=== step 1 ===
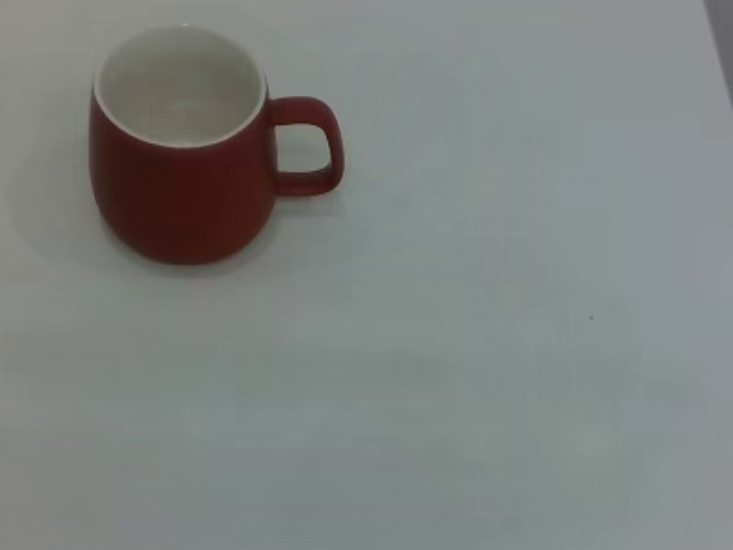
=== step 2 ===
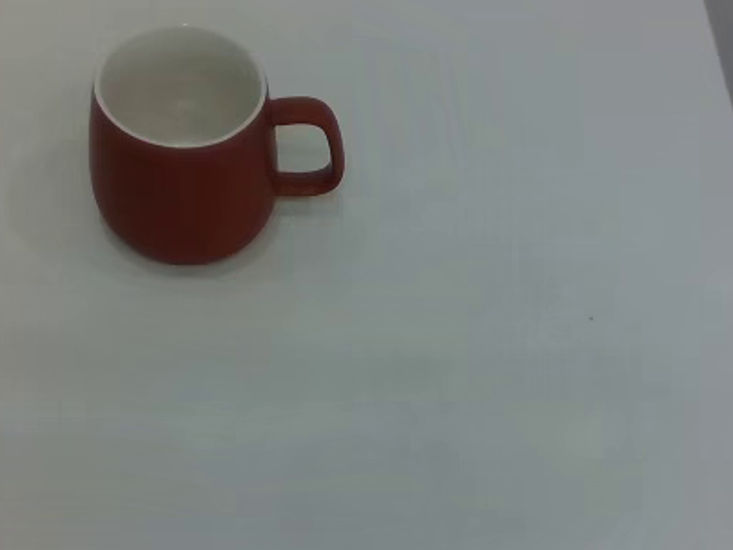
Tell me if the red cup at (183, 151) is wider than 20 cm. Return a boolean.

False

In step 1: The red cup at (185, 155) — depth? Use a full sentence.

The red cup at (185, 155) has a depth from the camera of 48.5 cm.

